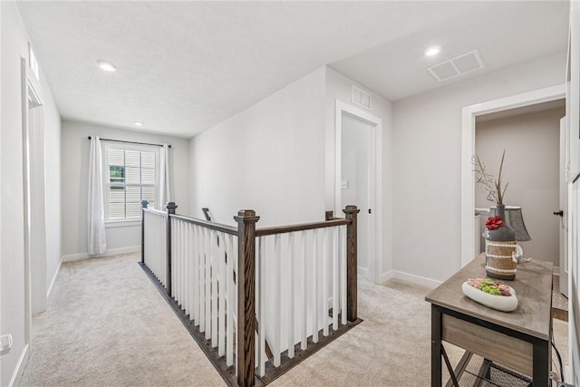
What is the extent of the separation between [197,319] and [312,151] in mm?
1941

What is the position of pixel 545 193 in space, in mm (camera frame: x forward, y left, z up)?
(3666, -3706, 0)

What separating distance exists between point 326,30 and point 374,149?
1627 millimetres

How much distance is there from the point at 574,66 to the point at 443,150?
7.42 ft

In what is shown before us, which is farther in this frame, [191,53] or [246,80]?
[246,80]

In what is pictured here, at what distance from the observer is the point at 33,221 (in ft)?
8.27

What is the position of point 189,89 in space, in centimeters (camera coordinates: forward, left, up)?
(319, 127, 132)

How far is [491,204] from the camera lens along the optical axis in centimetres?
422

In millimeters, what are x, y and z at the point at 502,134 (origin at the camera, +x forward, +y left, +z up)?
(4027, -3392, 940)

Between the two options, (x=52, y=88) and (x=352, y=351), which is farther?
(x=52, y=88)

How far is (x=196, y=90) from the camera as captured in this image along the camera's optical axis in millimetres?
3223

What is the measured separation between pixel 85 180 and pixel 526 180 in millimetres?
7483

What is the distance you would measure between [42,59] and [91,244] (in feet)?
11.1

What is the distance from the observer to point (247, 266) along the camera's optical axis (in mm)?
1540

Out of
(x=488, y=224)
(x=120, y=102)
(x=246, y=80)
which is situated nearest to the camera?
(x=488, y=224)

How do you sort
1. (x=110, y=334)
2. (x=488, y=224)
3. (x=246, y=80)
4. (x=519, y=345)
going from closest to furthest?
(x=519, y=345), (x=488, y=224), (x=110, y=334), (x=246, y=80)

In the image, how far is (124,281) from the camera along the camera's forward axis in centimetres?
341

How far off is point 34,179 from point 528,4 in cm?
446

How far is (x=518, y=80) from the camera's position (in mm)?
2482

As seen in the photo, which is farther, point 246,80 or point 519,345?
point 246,80

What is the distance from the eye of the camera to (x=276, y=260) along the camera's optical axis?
1.76 m

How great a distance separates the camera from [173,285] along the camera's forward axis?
2766mm

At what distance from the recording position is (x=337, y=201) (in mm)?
2711
